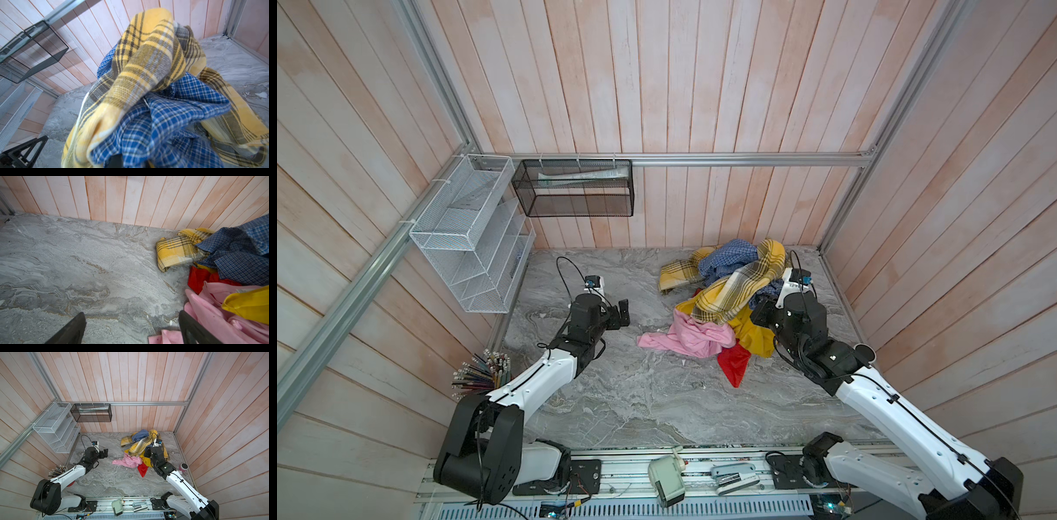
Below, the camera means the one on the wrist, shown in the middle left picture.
With the gripper as reference, the pink garment at (204, 314) sits to the right.
Projected onto the approach axis, the distance from the fingertips to the pink garment at (204, 314) comes to 7.6 centimetres.
The cloth at (236, 257) is positioned to the gripper's right.
